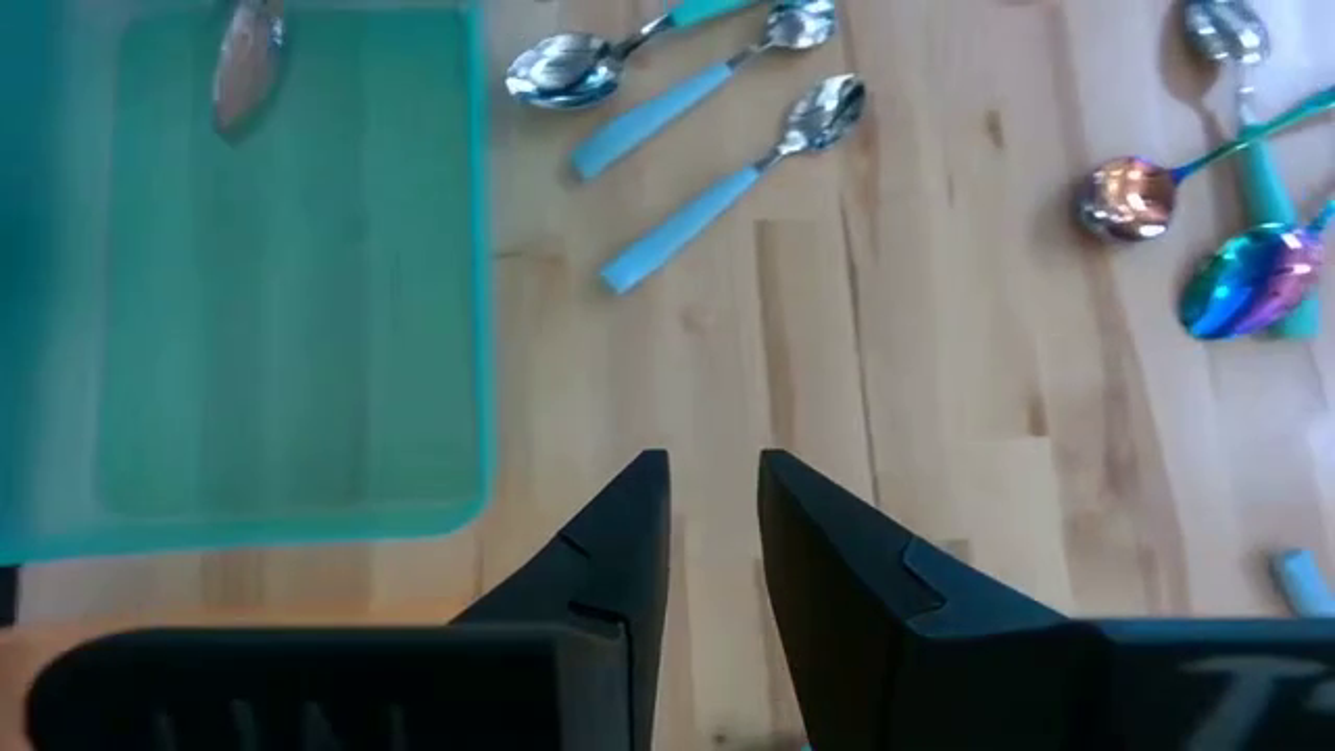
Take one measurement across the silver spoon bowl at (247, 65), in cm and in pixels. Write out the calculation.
Actual size ≈ 2.7 cm
Edges: (216, 62), (278, 73)
Size in pixels = sqrt((278 - 216)^2 + (73 - 62)^2) = 63 px
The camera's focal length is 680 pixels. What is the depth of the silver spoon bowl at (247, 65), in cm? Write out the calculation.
Distance = focal length * actual size / size in pixels = 680 * 2.7 / 63 = 29.1 cm
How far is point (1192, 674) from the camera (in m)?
0.035
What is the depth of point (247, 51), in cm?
30.9
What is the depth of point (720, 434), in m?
0.305
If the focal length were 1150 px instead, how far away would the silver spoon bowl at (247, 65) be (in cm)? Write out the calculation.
Distance = focal length * actual size / size in pixels = 1150 * 2.7 / 63 = 49.3 cm
